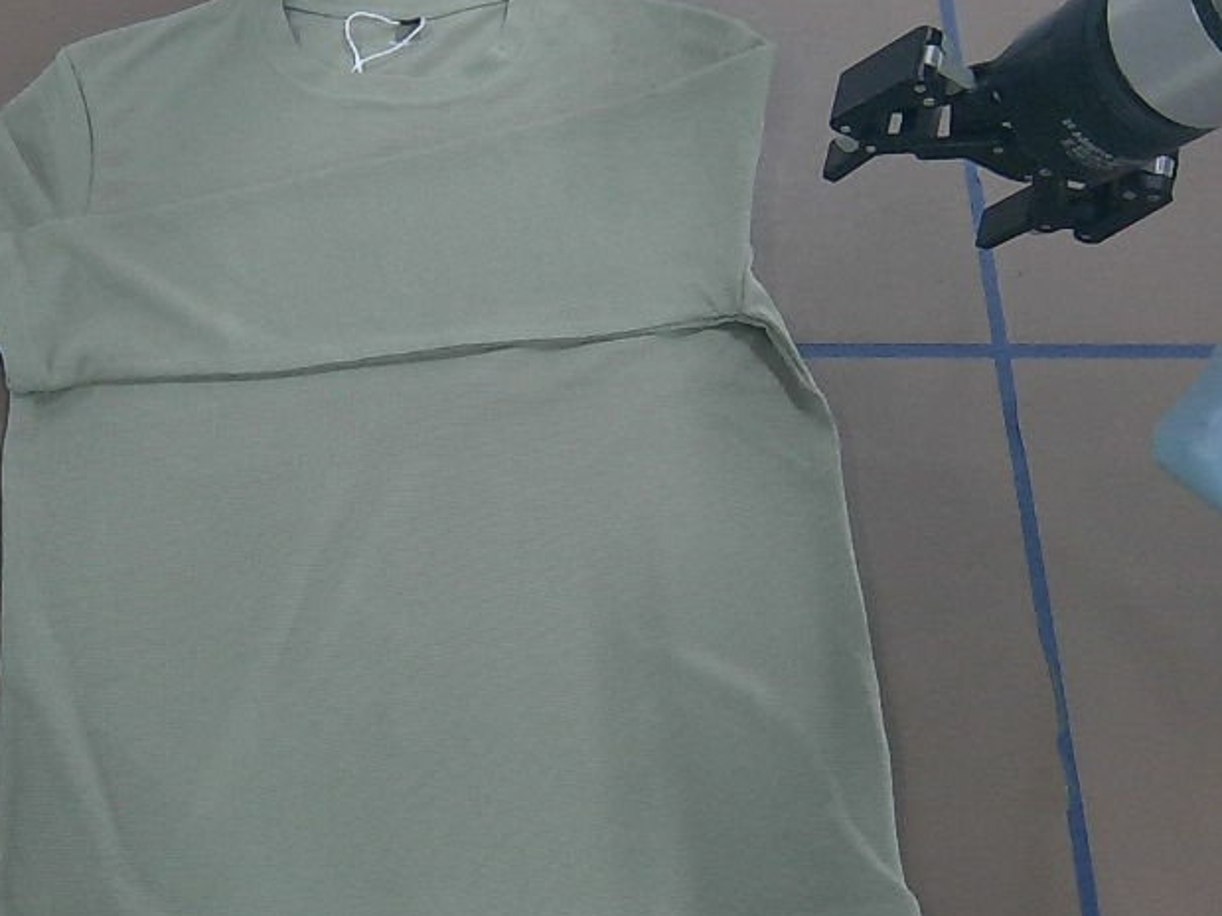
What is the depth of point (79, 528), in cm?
85.3
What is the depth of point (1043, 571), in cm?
85.3
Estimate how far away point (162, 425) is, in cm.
87.6
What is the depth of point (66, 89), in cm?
96.1
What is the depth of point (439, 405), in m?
0.878
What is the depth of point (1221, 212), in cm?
94.1
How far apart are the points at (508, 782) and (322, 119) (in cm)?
47.4
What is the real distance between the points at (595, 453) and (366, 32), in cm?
35.7
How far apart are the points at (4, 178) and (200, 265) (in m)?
0.147
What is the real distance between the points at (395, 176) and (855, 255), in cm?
31.5
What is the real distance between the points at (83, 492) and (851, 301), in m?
0.515
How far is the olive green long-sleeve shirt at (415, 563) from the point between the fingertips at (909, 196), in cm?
35.0
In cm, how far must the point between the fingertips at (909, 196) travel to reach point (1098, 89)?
16.9
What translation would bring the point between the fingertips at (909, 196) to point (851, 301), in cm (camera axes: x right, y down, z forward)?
3.8, 1.9, 21.7
